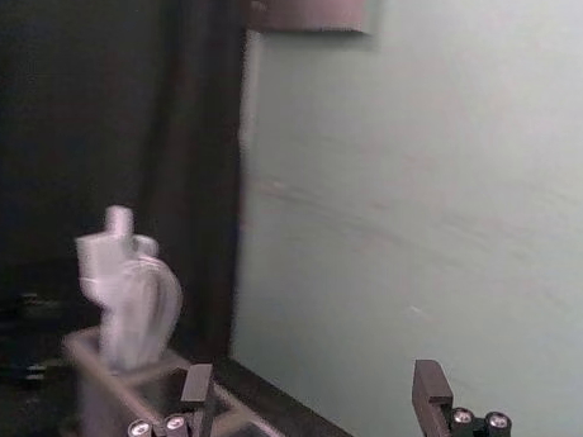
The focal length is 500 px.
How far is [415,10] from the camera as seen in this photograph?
0.767m

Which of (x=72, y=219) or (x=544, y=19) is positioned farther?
(x=72, y=219)

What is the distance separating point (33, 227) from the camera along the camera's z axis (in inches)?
34.93

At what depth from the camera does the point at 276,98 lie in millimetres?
969

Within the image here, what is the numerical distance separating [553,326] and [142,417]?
0.599 m

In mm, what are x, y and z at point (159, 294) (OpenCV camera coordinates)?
(-96, 55, 364)

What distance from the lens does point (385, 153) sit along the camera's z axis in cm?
83.2

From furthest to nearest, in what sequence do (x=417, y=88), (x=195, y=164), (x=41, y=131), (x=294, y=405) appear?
(x=195, y=164)
(x=41, y=131)
(x=417, y=88)
(x=294, y=405)

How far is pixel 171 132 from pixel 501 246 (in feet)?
2.042

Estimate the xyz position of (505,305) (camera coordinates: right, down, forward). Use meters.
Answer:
(0.312, 0.127, 0.741)

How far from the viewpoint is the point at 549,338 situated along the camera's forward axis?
27.88 inches

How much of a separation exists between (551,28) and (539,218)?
0.255 meters

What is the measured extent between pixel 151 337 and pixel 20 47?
63.7cm

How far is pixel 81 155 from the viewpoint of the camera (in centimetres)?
89.3

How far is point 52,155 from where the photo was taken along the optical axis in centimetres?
86.3

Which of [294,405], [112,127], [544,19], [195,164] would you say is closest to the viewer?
[294,405]

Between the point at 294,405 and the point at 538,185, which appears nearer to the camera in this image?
the point at 294,405

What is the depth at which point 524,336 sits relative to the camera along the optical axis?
0.730 m

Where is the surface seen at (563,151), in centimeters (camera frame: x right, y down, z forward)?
(36.1, -9.0, 66.4)

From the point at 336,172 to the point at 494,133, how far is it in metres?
0.284

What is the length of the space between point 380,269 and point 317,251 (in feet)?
0.451

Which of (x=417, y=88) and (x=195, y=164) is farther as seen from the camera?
(x=195, y=164)

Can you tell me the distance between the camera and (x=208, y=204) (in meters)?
1.021
